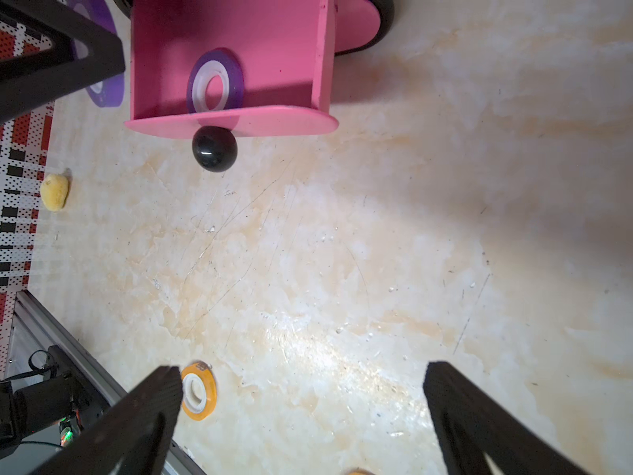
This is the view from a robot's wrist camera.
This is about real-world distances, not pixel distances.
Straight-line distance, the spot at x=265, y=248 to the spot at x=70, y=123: 0.503 m.
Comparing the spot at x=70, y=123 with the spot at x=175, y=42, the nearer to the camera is the spot at x=175, y=42.
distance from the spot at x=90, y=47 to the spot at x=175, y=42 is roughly 0.109 m
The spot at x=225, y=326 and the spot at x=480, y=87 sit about 0.298 m from each other.
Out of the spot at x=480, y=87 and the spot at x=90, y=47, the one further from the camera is the spot at x=480, y=87.
